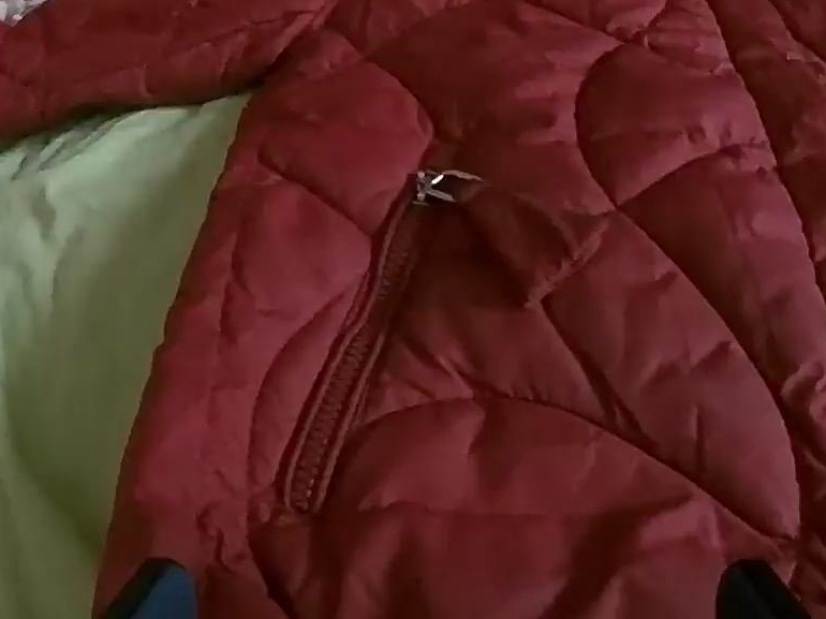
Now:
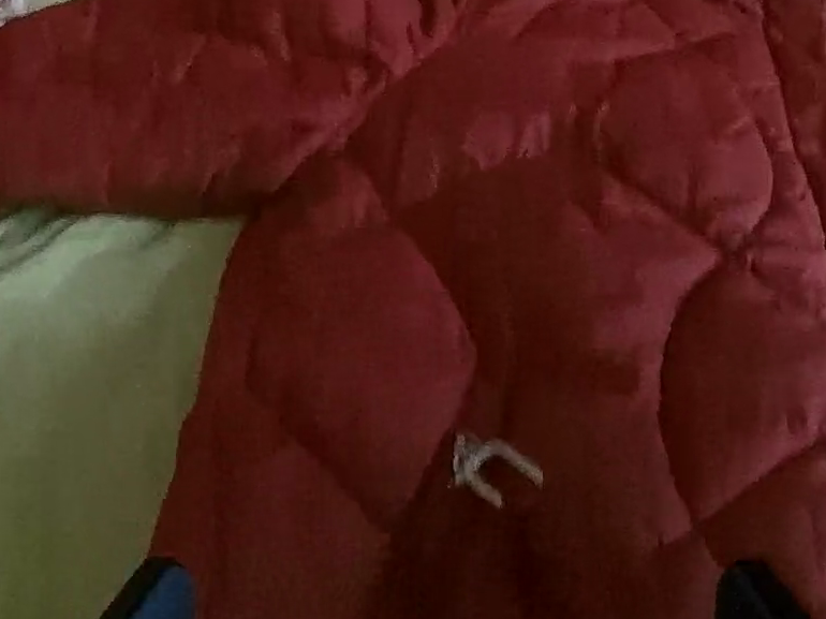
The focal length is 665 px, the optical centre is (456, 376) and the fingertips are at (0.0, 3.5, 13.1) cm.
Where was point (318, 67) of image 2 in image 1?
out of view
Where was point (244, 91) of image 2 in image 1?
[244, 0]
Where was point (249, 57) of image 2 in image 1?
out of view
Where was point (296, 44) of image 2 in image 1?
out of view
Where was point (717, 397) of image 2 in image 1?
[623, 124]
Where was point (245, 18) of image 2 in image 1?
out of view
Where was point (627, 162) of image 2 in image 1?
out of view
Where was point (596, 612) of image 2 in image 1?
[537, 262]
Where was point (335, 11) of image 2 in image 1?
out of view
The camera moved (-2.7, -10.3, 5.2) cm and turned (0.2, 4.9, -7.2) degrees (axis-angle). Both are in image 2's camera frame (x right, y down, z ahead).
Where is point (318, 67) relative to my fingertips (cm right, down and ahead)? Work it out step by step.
Match in image 1: out of view, so can't triangulate
Depth by eye ~ 25.6 cm
Right of the camera ~ -5.9 cm
Down from the camera ~ -13.1 cm
Offset = (right, down, depth) - fingertips = (-5.9, -13.1, 25.6) - (0.0, 3.5, 13.1) = (-5.9, -16.6, 12.5) cm
Between the fingers? no
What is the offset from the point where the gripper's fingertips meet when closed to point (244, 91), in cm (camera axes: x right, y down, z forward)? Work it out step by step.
Match in image 1: (244, 0)
Lens distortion: too large to triangulate
Depth by eye ~ 25.3 cm
Right of the camera ~ -9.0 cm
Down from the camera ~ -12.1 cm
Offset = (right, down, depth) - fingertips = (-9.0, -12.1, 25.3) - (0.0, 3.5, 13.1) = (-9.0, -15.6, 12.2) cm
Between the fingers? no
